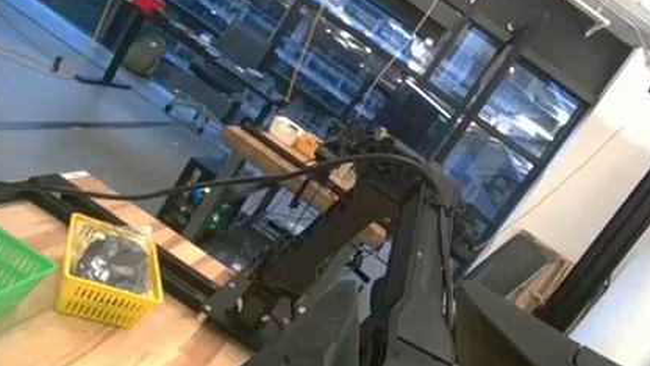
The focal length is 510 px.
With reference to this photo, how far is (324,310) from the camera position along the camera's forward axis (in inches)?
3.42

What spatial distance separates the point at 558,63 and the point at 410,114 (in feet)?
6.485

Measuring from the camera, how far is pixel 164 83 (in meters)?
4.550

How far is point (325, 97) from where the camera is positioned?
4.434 metres

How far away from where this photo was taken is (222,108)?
176.12 inches

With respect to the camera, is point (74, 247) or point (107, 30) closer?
point (74, 247)

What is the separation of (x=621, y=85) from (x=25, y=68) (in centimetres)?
462.5

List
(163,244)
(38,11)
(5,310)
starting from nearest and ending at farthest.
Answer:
(5,310)
(163,244)
(38,11)

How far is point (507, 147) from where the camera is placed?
14.582 ft

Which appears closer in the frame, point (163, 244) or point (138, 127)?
point (163, 244)

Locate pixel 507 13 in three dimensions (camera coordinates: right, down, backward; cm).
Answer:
(160.4, -148.8, -441.2)

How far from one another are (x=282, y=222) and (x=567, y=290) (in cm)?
247.5

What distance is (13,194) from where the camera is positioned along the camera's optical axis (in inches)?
29.23

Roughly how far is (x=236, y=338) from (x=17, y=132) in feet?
8.882

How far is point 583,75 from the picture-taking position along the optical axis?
4.300 metres

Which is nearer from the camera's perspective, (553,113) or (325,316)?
(325,316)

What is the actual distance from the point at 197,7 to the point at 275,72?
85.8 cm

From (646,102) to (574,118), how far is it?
22.36 inches

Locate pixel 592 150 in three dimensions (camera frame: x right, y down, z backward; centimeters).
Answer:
(225.9, -27.4, -409.9)

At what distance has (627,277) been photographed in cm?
367.4

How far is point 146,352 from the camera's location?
2.024ft

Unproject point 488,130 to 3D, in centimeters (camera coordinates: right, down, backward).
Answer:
(147.2, -46.9, -447.8)

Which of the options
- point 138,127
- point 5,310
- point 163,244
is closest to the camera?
point 5,310
